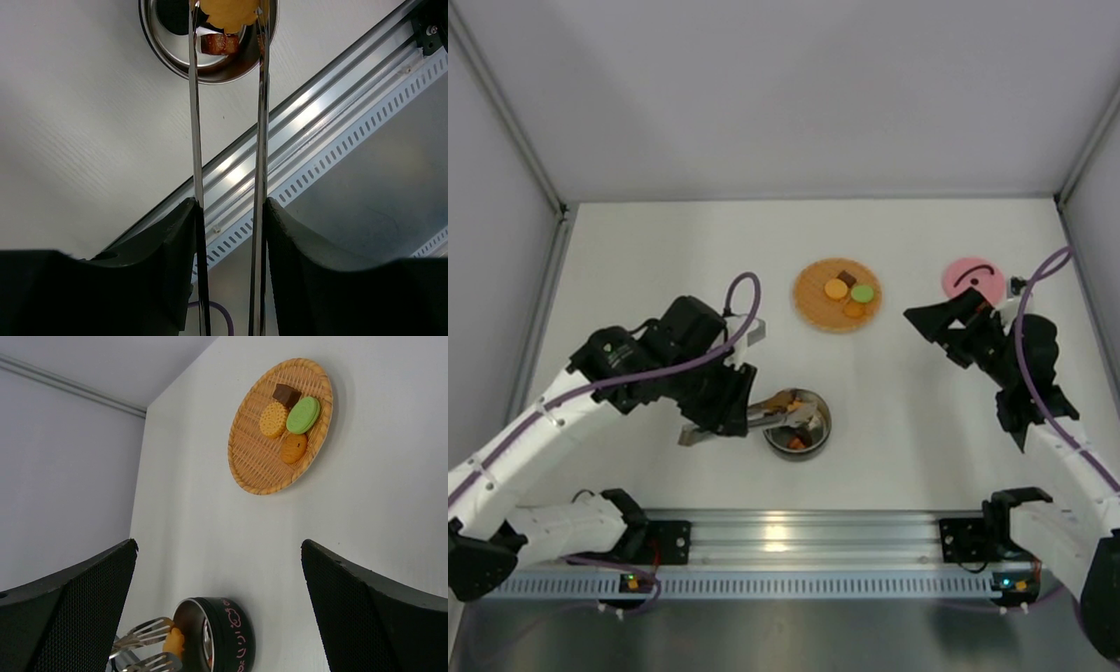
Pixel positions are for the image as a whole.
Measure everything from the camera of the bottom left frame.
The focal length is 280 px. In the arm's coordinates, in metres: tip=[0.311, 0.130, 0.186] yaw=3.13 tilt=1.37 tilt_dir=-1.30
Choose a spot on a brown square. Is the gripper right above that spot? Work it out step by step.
Brown square: pixel (286, 394)
Where the gripper would land: (373, 568)
Error right in the image ≈ -0.053 m
Error up in the image ≈ 0.216 m
Image right, in the arm's axes = (cos(yaw), sin(yaw)) = (cos(3.13), sin(3.13)) = (-1.000, 0.012)
Image up, in the arm's axes = (-sin(yaw), cos(yaw)) = (-0.012, -1.000)
Move = error right × image right + error up × image up = -0.053 × (-1.000, 0.012) + 0.216 × (-0.012, -1.000) = (0.050, -0.217) m
Goal = tip + move = (0.311, 0.130) + (0.050, -0.217) = (0.361, -0.087) m
Length of the move = √(0.050² + (-0.217)²) = 0.223 m
Lined up (within 0.02 m)? 0.223 ≥ 0.02, so no
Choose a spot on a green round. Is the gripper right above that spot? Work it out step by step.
Green round: pixel (303, 414)
Where the gripper would land: (373, 568)
Error right in the image ≈ -0.031 m
Error up in the image ≈ 0.174 m
Image right, in the arm's axes = (cos(yaw), sin(yaw)) = (cos(3.13), sin(3.13)) = (-1.000, 0.012)
Image up, in the arm's axes = (-sin(yaw), cos(yaw)) = (-0.012, -1.000)
Move = error right × image right + error up × image up = -0.031 × (-1.000, 0.012) + 0.174 × (-0.012, -1.000) = (0.029, -0.174) m
Goal = tip + move = (0.311, 0.130) + (0.029, -0.174) = (0.340, -0.044) m
Length of the move = √(0.029² + (-0.174)²) = 0.176 m
Lined up (within 0.02 m)? 0.176 ≥ 0.02, so no
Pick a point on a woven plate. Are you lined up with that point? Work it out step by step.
Woven plate: pixel (255, 461)
Where the gripper would land: (373, 568)
Error right in the image ≈ -0.129 m
Error up in the image ≈ 0.161 m
Image right, in the arm's axes = (cos(yaw), sin(yaw)) = (cos(3.13), sin(3.13)) = (-1.000, 0.012)
Image up, in the arm's axes = (-sin(yaw), cos(yaw)) = (-0.012, -1.000)
Move = error right × image right + error up × image up = -0.129 × (-1.000, 0.012) + 0.161 × (-0.012, -1.000) = (0.127, -0.163) m
Goal = tip + move = (0.311, 0.130) + (0.127, -0.163) = (0.438, -0.033) m
Length of the move = √(0.127² + (-0.163)²) = 0.207 m
Lined up (within 0.02 m)? 0.207 ≥ 0.02, so no
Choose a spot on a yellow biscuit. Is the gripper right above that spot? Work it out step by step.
Yellow biscuit: pixel (272, 418)
Where the gripper would land: (373, 568)
Error right in the image ≈ -0.082 m
Error up in the image ≈ 0.202 m
Image right, in the arm's axes = (cos(yaw), sin(yaw)) = (cos(3.13), sin(3.13)) = (-1.000, 0.012)
Image up, in the arm's axes = (-sin(yaw), cos(yaw)) = (-0.012, -1.000)
Move = error right × image right + error up × image up = -0.082 × (-1.000, 0.012) + 0.202 × (-0.012, -1.000) = (0.080, -0.203) m
Goal = tip + move = (0.311, 0.130) + (0.080, -0.203) = (0.391, -0.073) m
Length of the move = √(0.080² + (-0.203)²) = 0.218 m
Lined up (within 0.02 m)? 0.218 ≥ 0.02, so no
